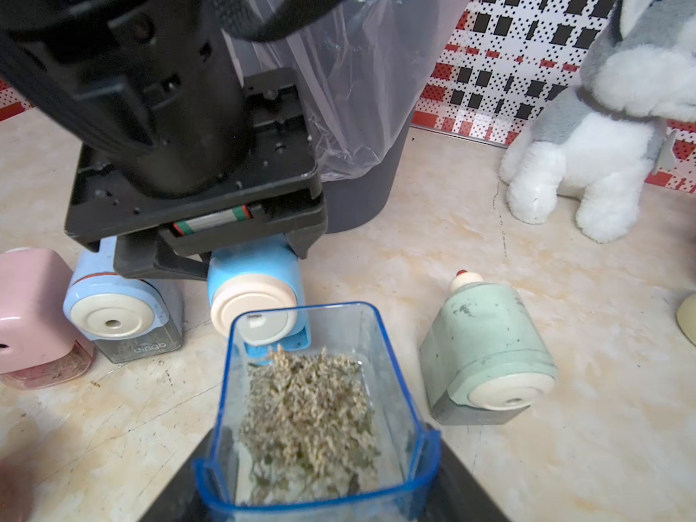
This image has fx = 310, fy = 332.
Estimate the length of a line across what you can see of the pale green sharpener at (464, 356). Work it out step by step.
Physical size ≈ 8.8 cm
Edges: (423, 378), (531, 321)
Apparent size = √((531 - 423)² + (378 - 321)²) = 122 px
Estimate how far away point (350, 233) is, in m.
0.37
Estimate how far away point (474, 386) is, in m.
0.19
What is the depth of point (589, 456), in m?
0.23
